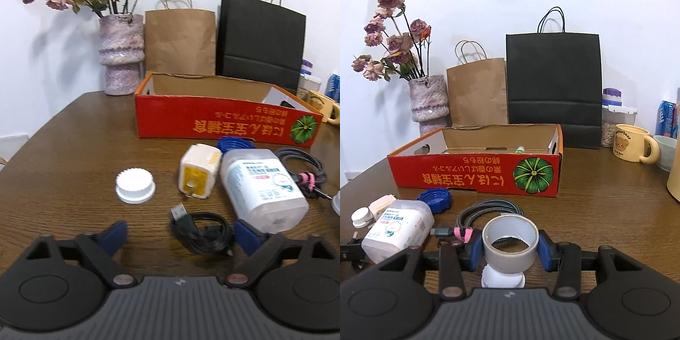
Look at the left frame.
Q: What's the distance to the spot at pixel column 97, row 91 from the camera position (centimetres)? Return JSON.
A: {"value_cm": 58.3}
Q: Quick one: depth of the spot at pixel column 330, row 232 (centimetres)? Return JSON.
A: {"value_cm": 15.1}
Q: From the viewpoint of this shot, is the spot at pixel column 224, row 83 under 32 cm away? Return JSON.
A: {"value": false}
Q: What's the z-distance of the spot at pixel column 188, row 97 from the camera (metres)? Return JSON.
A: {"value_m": 0.259}
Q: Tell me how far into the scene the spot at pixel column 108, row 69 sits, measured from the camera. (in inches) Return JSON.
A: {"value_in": 18.9}
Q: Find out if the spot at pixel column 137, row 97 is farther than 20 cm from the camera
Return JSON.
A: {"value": true}
